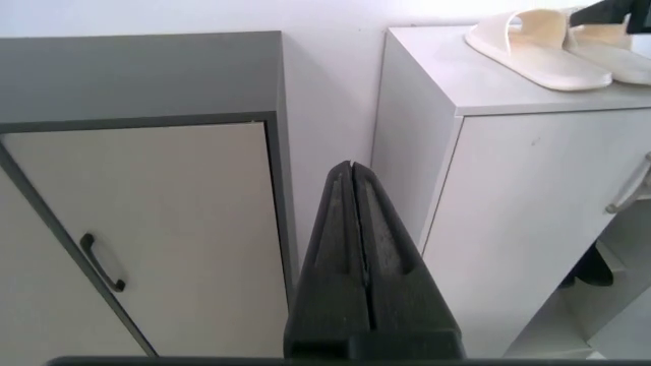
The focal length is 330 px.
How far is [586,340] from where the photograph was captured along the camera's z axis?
690 mm

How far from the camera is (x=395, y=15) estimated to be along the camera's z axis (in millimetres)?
528

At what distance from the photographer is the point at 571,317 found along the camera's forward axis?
730mm

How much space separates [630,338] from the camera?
622mm

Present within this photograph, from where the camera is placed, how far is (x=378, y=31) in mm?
536

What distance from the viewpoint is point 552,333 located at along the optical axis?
70.2 centimetres

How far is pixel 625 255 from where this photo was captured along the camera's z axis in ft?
2.003
